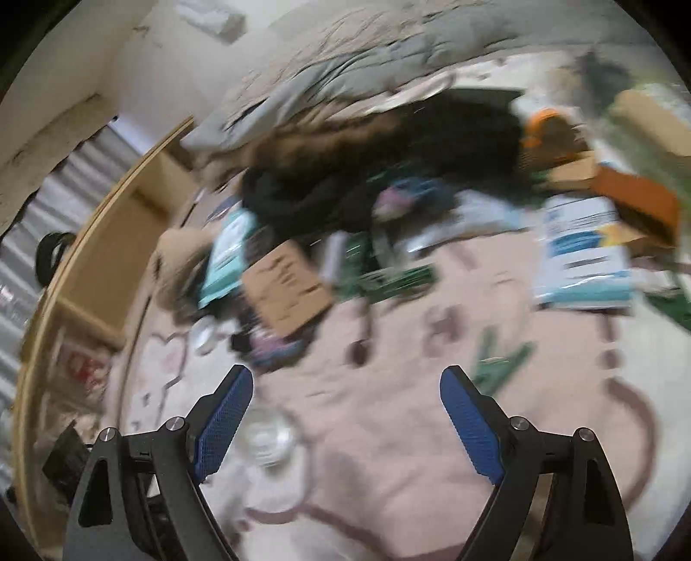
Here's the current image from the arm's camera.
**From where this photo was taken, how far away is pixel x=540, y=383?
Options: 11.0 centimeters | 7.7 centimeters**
11.0 centimeters

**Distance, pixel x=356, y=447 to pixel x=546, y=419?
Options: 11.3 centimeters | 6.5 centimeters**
11.3 centimeters

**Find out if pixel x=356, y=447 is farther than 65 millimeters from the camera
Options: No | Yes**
Yes

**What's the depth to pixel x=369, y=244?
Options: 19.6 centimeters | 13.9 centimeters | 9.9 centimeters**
19.6 centimeters

